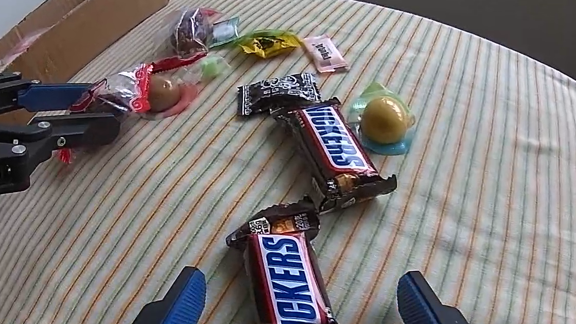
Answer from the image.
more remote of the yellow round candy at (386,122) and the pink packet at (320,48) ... pink packet
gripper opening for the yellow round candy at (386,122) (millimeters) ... 26
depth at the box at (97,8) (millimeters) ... 219
